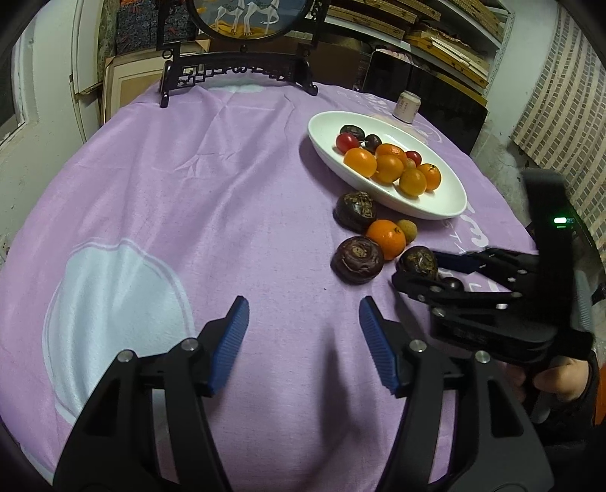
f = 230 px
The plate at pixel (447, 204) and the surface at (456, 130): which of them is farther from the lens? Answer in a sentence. When the plate at pixel (447, 204) and the surface at (456, 130) are compared by camera distance, the farther is the surface at (456, 130).
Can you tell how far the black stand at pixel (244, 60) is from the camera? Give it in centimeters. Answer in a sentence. Measured from the camera, the black stand at pixel (244, 60) is 42 centimeters away.
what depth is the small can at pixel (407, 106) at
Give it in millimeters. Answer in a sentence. The small can at pixel (407, 106) sits 526 millimeters from the camera.
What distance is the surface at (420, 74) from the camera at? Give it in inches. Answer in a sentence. The range from the camera to the surface at (420, 74) is 38 inches.
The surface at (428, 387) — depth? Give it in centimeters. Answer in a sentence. Measured from the camera, the surface at (428, 387) is 5 centimeters away.
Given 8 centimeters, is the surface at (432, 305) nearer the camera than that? No.
